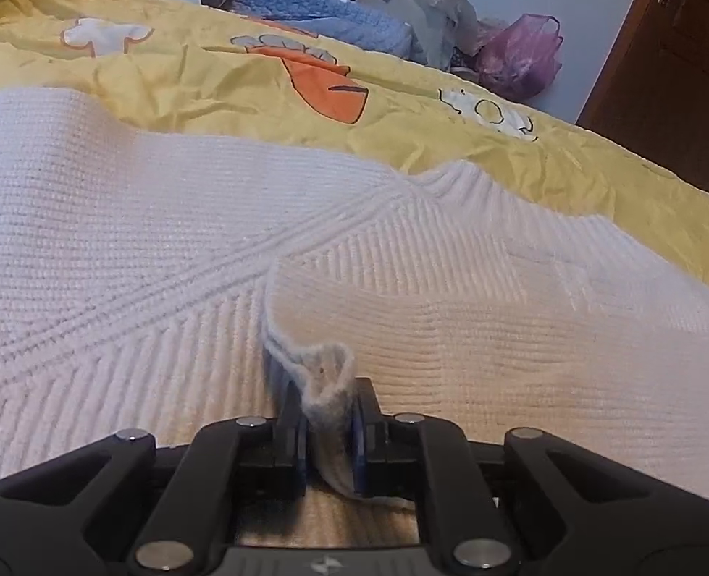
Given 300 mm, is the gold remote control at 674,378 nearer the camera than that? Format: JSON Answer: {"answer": null}
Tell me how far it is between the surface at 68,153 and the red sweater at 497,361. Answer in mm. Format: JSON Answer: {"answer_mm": null}
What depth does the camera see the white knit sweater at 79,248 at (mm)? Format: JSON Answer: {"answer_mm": 166}
